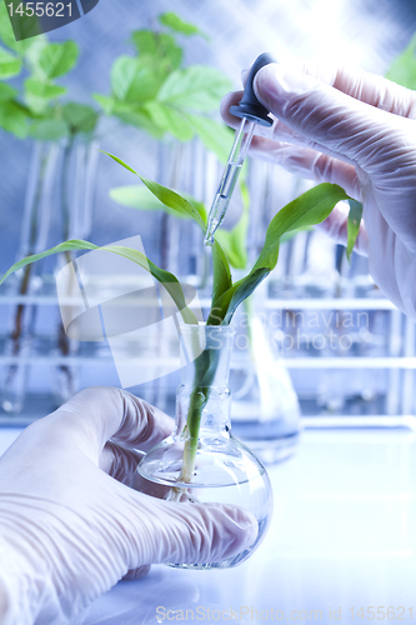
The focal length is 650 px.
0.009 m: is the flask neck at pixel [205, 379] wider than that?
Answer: Yes.
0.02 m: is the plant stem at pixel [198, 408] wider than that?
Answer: No.
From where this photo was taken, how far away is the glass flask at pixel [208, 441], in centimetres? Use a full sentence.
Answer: The distance from the camera to the glass flask at pixel [208, 441] is 30.1 cm.
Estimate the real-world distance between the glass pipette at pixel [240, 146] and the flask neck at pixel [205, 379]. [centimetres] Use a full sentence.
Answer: As the crow flies, the glass pipette at pixel [240, 146] to the flask neck at pixel [205, 379] is 11.7 cm.
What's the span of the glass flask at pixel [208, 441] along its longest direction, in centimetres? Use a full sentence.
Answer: A ruler laid along the glass flask at pixel [208, 441] would read about 11.1 cm.
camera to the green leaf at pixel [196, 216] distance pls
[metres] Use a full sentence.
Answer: Measured from the camera, the green leaf at pixel [196, 216] is 0.297 m away.
